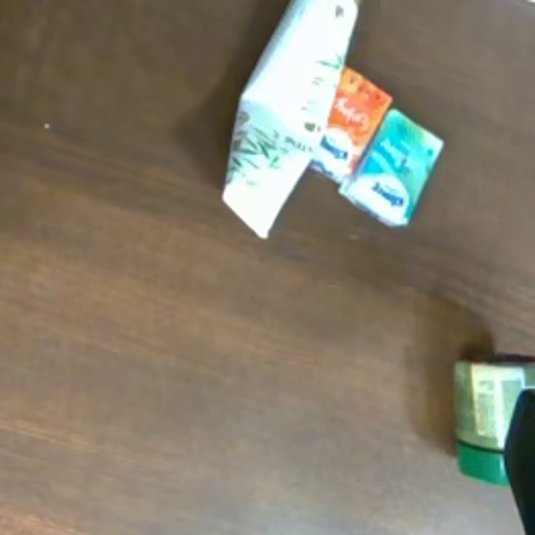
Prompt: Is the green packet at column 391, row 177 wider than 1 in across?
Response: Yes

Prompt: right or left: to end up in the horizontal centre of the frame, which way does the green packet at column 391, row 177 move?
Response: Left

